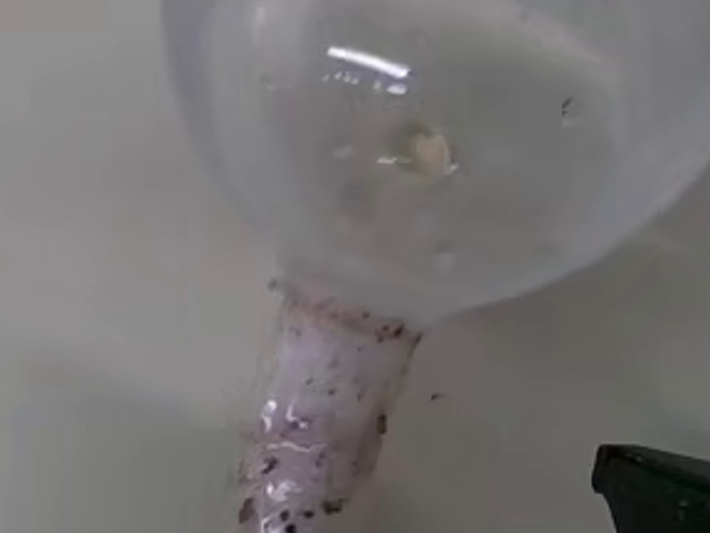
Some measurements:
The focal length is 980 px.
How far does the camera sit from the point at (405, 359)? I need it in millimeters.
Approx. 115mm
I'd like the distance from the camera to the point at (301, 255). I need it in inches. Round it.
Approx. 5in
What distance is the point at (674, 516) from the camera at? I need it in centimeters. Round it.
Approx. 9cm
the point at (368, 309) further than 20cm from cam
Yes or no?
No
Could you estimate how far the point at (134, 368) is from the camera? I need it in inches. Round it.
Approx. 5in
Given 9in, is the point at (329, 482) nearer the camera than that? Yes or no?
Yes
